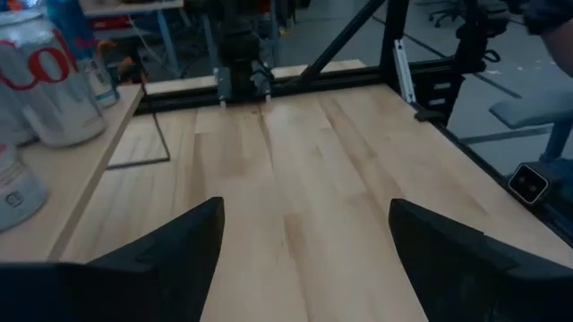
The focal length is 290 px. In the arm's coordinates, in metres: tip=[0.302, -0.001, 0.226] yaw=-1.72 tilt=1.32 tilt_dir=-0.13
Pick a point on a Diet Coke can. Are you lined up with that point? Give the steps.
Diet Coke can: pixel (40, 74)
Spot straight below the gripper: below the picture
Offset right in the picture ≈ -0.234 m
Offset up in the picture ≈ 0.180 m
Picture right, in the arm's axes = (cos(yaw), sin(yaw)) = (cos(-1.72), sin(-1.72)) = (-0.149, -0.989)
Picture up, in the arm's axes = (-sin(yaw), cos(yaw)) = (0.989, -0.149)
Move = offset right × picture right + offset up × picture up = -0.234 × (-0.149, -0.989) + 0.180 × (0.989, -0.149) = (0.213, 0.205) m
Target = tip + move = (0.302, -0.001) + (0.213, 0.205) = (0.515, 0.204) m
Distance to move = √(0.213² + 0.205²) = 0.296 m
Lined up (within 0.02 m)? 0.296 ≥ 0.02, so no
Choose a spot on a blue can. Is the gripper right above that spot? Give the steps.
Blue can: pixel (84, 45)
Spot straight below the gripper: below the picture
Offset right in the picture ≈ -0.249 m
Offset up in the picture ≈ 0.275 m
Picture right, in the arm's axes = (cos(yaw), sin(yaw)) = (cos(-1.72), sin(-1.72)) = (-0.149, -0.989)
Picture up, in the arm's axes = (-sin(yaw), cos(yaw)) = (0.989, -0.149)
Move = offset right × picture right + offset up × picture up = -0.249 × (-0.149, -0.989) + 0.275 × (0.989, -0.149) = (0.309, 0.205) m
Target = tip + move = (0.302, -0.001) + (0.309, 0.205) = (0.611, 0.204) m
Distance to move = √(0.309² + 0.205²) = 0.371 m
Lined up (within 0.02 m)? 0.371 ≥ 0.02, so no
